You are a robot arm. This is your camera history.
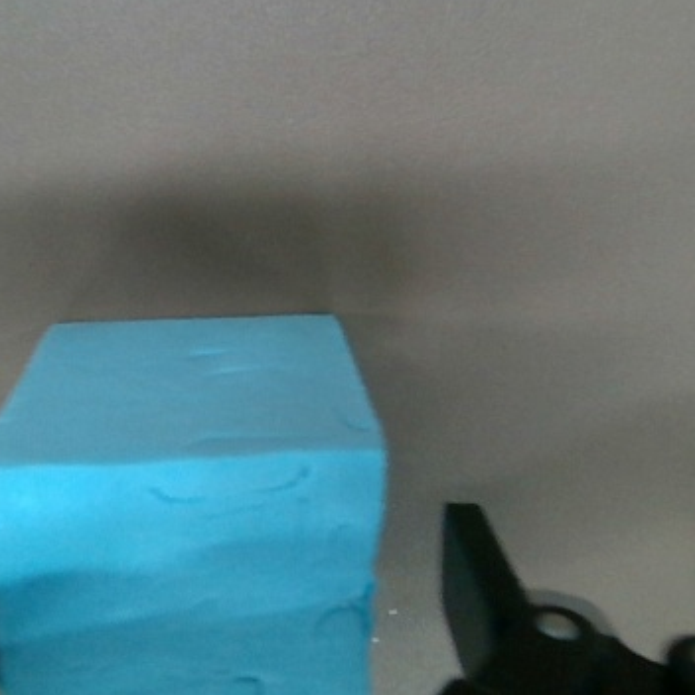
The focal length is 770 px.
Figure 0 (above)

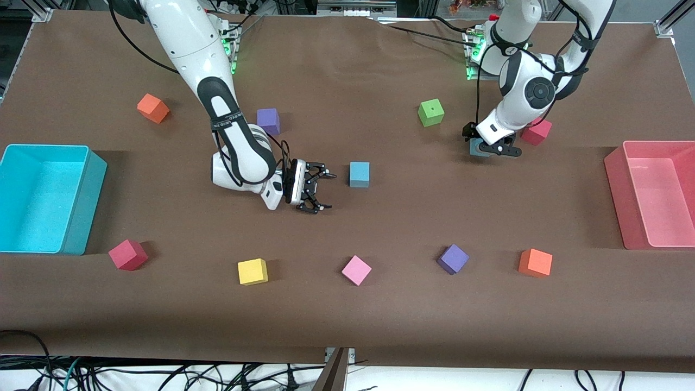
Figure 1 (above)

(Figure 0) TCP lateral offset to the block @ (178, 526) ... left by 0.2 inches
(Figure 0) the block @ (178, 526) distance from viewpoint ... 4.2 inches
